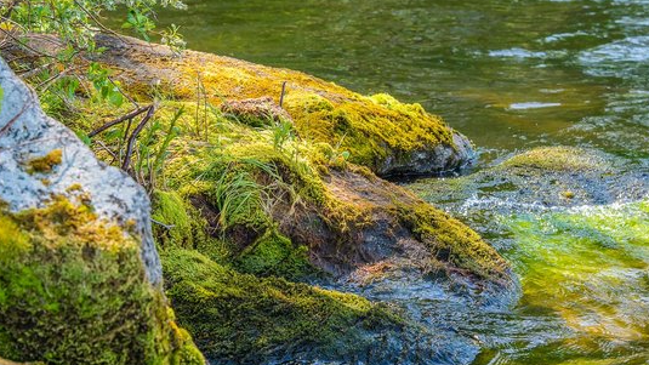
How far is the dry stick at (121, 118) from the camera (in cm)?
513.7
